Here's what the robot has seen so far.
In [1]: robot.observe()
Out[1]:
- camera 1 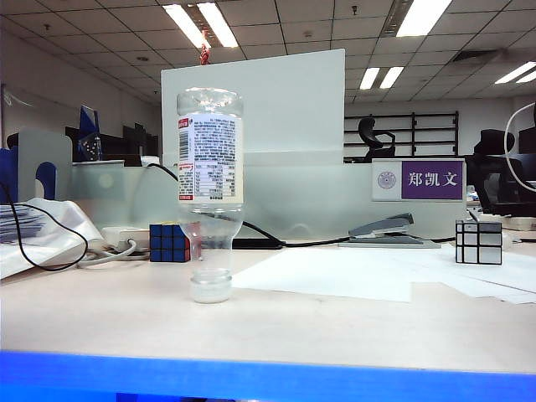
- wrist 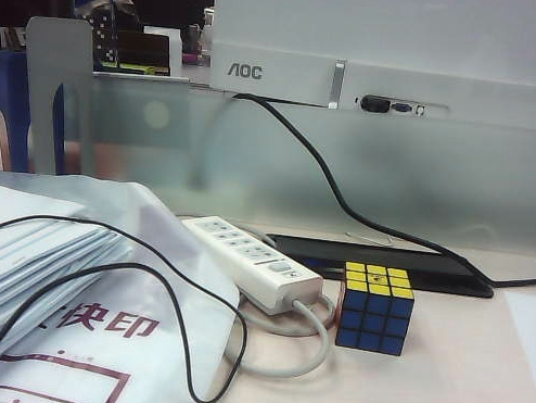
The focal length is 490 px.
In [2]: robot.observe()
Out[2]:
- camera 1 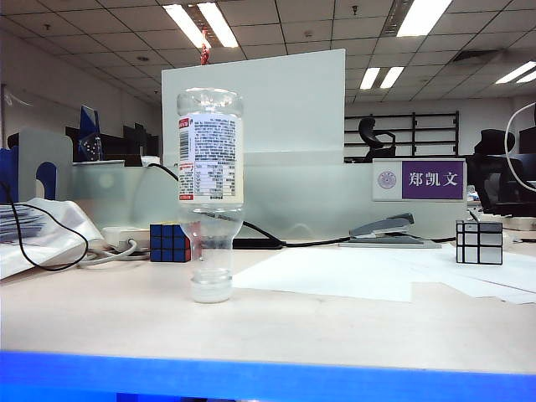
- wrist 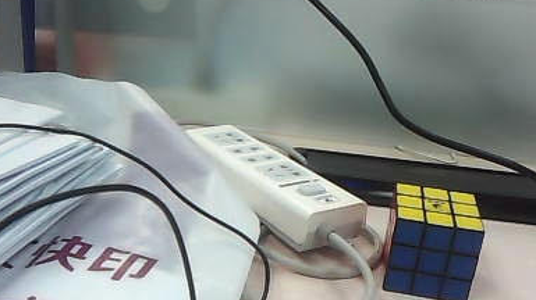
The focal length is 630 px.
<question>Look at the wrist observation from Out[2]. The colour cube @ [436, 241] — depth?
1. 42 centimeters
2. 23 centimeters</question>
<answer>1. 42 centimeters</answer>
